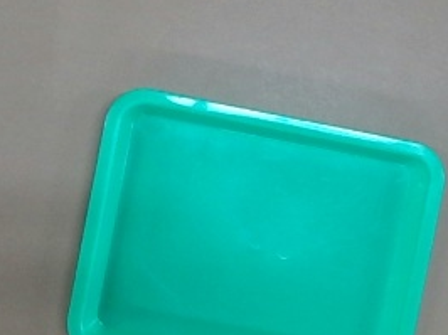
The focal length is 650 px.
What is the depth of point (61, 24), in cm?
63.5
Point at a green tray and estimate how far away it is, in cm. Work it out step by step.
Pixel: (256, 249)
Opposite edges: (86, 217), (423, 283)
Size in pixels = sqrt((423 - 86)**2 + (283 - 217)**2) = 343 px
Real size ~ 33.2 cm
Depth = focal length * real size / size in pixels = 650 * 33.2 / 343 = 62.9 cm
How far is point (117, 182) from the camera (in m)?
0.630
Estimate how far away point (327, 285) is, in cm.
65.8
